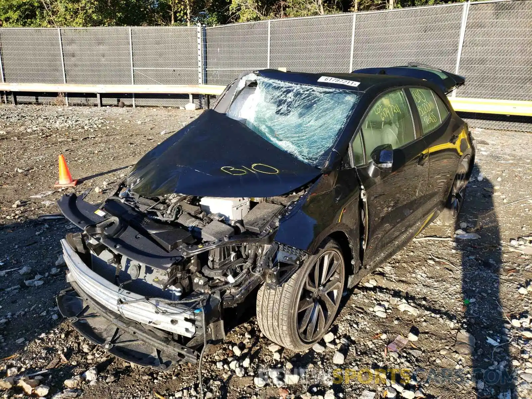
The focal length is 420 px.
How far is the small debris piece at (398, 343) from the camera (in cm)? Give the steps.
Edge pixels: (388, 351), (404, 336)
True size ≈ 16.6 cm
Size in the image = √((404 − 388)² + (351 − 336)²) = 22 px
Distance = focal length × true size ÷ size in the image = 420 × 16.6 ÷ 22 = 316.9 cm
